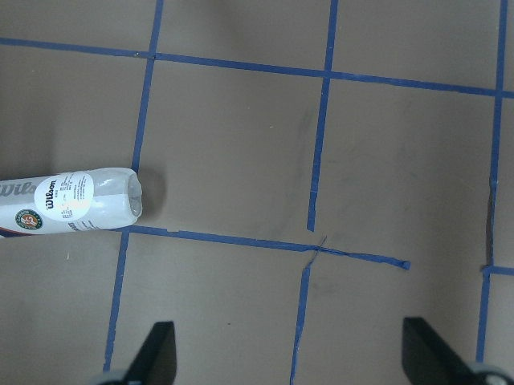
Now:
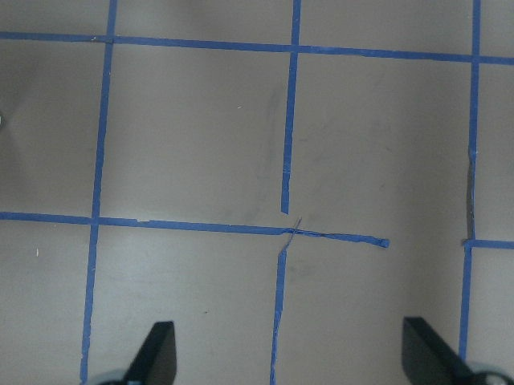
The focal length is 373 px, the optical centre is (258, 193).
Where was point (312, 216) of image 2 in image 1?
[337, 235]
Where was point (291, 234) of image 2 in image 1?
[316, 252]
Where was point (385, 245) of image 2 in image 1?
[407, 267]
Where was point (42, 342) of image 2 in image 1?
[67, 345]
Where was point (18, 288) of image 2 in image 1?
[46, 290]
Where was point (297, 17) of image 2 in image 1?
[331, 44]
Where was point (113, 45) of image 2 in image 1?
[154, 61]
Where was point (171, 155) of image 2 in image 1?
[204, 169]
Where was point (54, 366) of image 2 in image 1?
[76, 370]
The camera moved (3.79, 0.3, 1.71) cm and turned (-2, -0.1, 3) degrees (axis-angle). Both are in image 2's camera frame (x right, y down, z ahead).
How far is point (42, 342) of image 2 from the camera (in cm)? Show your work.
In image 1: (67, 345)
Lens distortion: small
Corrected for the turn = (67, 345) rotated by (2, 0.1, -3) degrees = (78, 339)
Disparity in x = 78 - 42 = 36 px
Pixels from centre = 78 - 258 = -180 px
Depth = (focal length × move right - pixels from centre × move ahead) / disparity = (373 × 3.79 - (-180) × 1.71) / 36 = (1413.67 - (-307.8)) / 36 = 1721.47 / 36 = 47.8 cm
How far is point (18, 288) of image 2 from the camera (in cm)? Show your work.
In image 1: (46, 290)
Lens distortion: small
Corrected for the turn = (46, 290) rotated by (2, 0.1, -3) degrees = (54, 287)
Disparity in x = 54 - 18 = 36 px
Pixels from centre = 54 - 258 = -204 px
Depth = (focal length × move right - pixels from centre × move ahead) / disparity = (373 × 3.79 - (-204) × 1.71) / 36 = (1413.67 - (-348.84)) / 36 = 1762.51 / 36 = 49.0 cm
